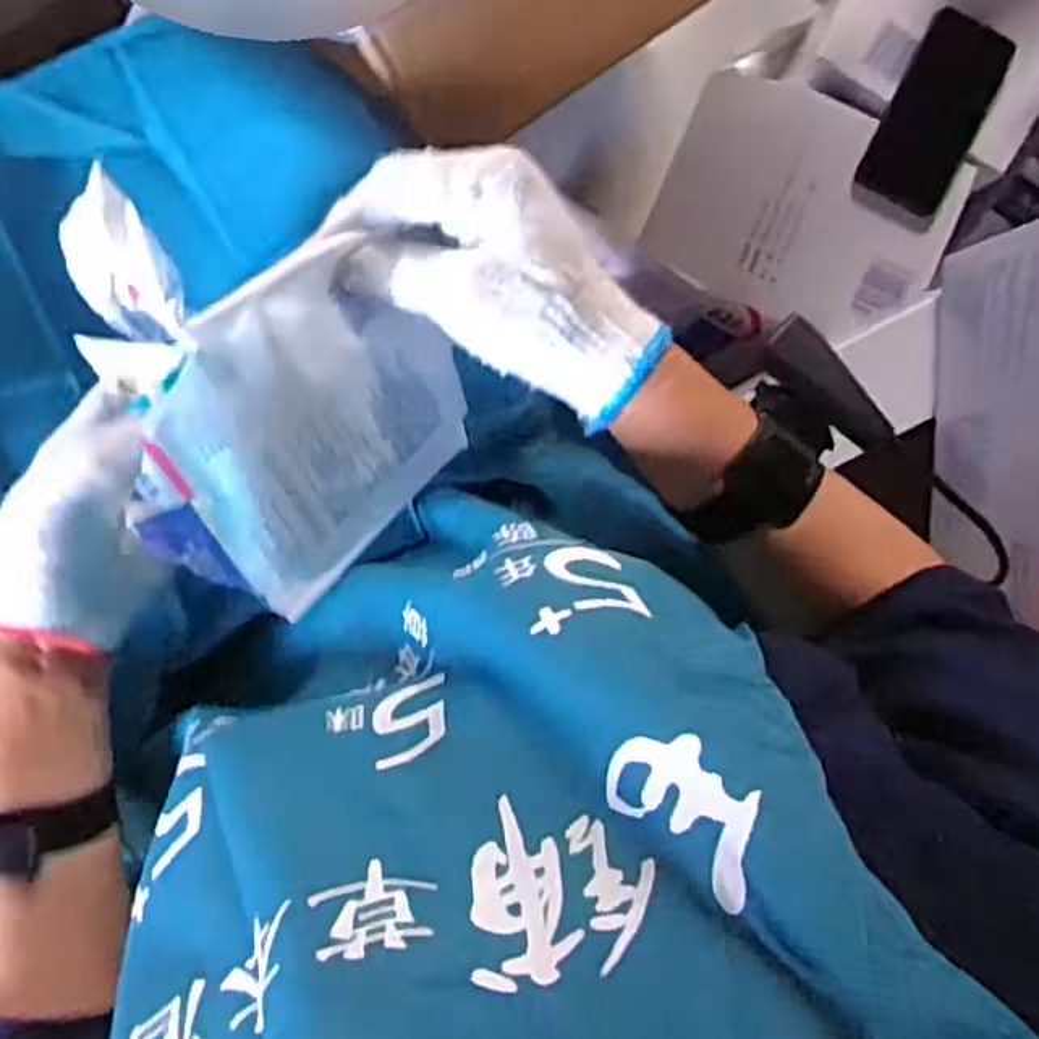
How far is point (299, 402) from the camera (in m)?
0.398
